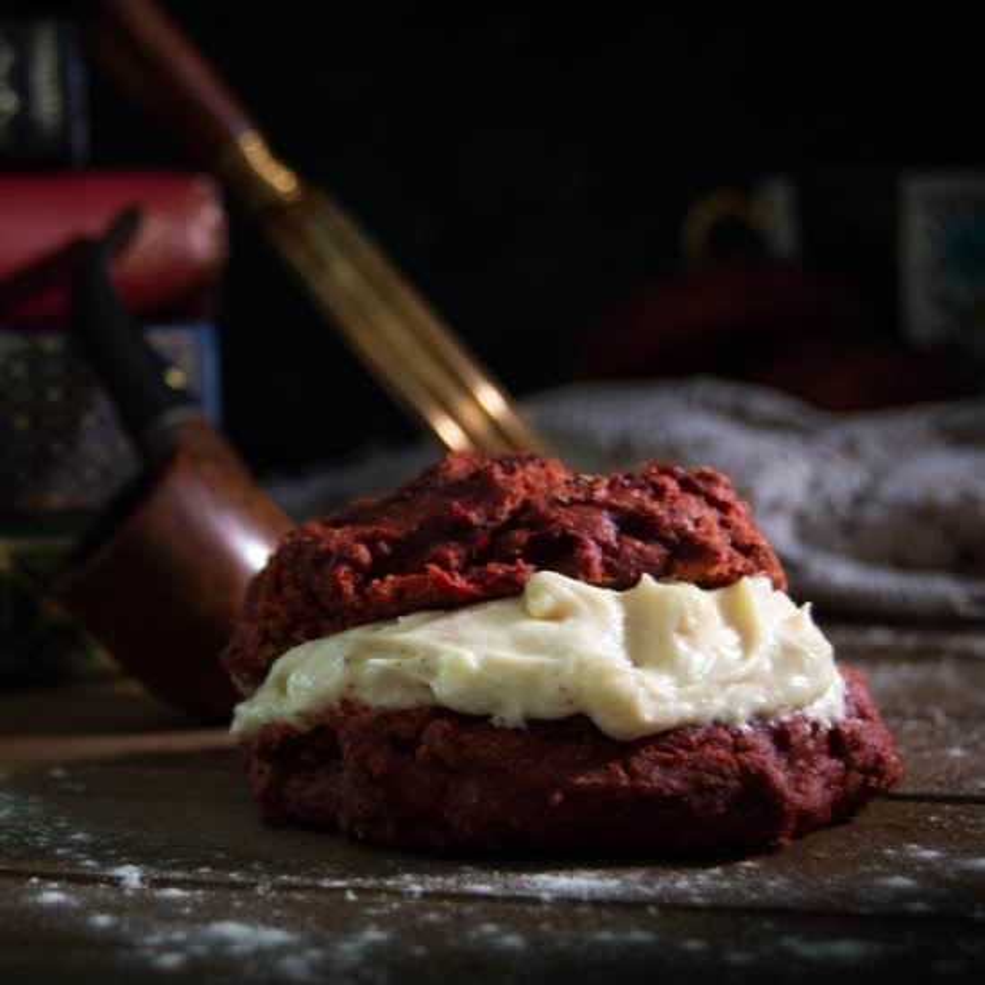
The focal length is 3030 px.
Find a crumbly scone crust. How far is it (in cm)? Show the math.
Location: (573, 783)
Edges: (251, 783), (896, 778)
Size in pixels = √((896 − 251)² + (783 − 778)²) = 645 px
True size ≈ 7.0 cm
Depth = focal length × true size ÷ size in pixels = 3030 × 7.0 ÷ 645 = 32.9 cm
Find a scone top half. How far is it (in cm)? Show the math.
Location: (491, 545)
Edges: (249, 593), (744, 507)
Size in pixels = √((744 − 249)² + (593 − 507)²) = 502 px
True size ≈ 5.7 cm
Depth = focal length × true size ÷ size in pixels = 3030 × 5.7 ÷ 502 = 34.4 cm
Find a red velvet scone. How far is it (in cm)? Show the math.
Location: (543, 756)
Edges: (242, 622), (892, 745)
Size in pixels = √((892 − 242)² + (745 − 622)²) = 662 px
True size ≈ 7.4 cm
Depth = focal length × true size ÷ size in pixels = 3030 × 7.4 ÷ 662 = 33.9 cm
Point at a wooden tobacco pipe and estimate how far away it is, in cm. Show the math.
Location: (163, 516)
Edges: (117, 222), (199, 717)
Size in pixels = √((199 − 117)² + (717 − 222)²) = 502 px
True size ≈ 6.9 cm
Depth = focal length × true size ÷ size in pixels = 3030 × 6.9 ÷ 502 = 41.6 cm
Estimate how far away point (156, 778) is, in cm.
38.3
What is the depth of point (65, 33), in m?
0.517
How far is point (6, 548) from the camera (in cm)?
47.2
